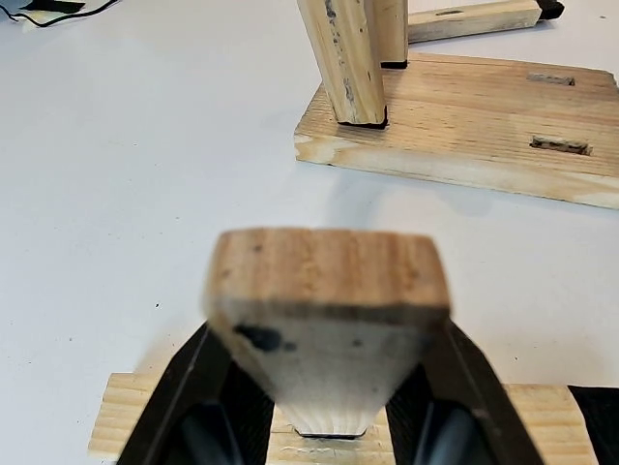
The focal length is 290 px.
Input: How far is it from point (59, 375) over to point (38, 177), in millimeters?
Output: About 165 millimeters.
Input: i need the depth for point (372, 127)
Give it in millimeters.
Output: About 203 millimeters.
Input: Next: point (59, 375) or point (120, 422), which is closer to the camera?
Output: Point (120, 422).
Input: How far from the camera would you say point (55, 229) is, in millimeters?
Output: About 196 millimeters.
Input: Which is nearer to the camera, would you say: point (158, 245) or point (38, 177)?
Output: Point (158, 245).
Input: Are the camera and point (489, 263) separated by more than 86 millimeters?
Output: Yes.
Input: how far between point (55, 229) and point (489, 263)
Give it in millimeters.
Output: About 274 millimeters.
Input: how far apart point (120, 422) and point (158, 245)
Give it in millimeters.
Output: About 104 millimeters.
